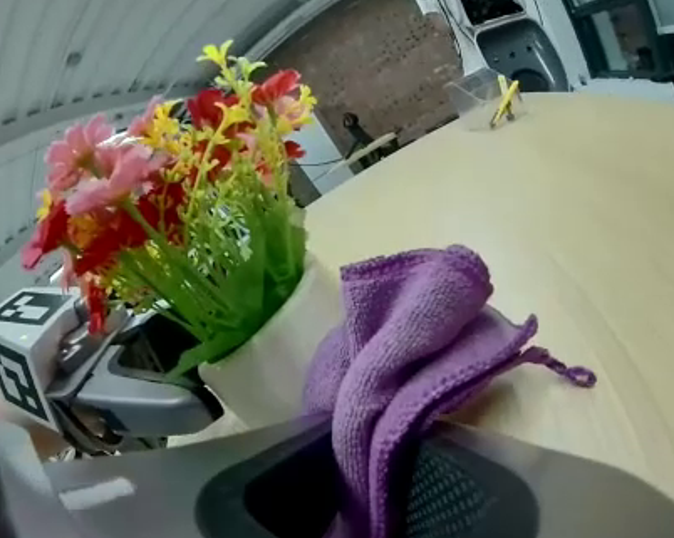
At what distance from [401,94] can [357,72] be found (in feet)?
2.146

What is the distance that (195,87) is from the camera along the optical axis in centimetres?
309.1

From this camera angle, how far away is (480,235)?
0.203 m

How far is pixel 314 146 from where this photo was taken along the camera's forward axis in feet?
10.222

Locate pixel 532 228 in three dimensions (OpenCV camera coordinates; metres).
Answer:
(0.155, -0.035, 0.167)

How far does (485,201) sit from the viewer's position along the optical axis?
0.789 feet

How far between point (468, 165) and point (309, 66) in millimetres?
3836

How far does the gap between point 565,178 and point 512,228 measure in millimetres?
90

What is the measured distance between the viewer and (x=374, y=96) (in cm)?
307.9

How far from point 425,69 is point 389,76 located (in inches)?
18.36

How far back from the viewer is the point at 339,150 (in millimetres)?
3208

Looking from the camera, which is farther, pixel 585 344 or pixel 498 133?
pixel 498 133

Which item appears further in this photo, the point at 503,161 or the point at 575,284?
the point at 503,161

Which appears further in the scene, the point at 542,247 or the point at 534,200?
the point at 534,200

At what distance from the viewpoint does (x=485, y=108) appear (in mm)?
393

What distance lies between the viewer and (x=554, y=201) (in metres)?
0.171

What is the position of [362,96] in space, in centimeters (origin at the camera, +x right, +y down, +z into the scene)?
(29.7, -236.0, 311.6)
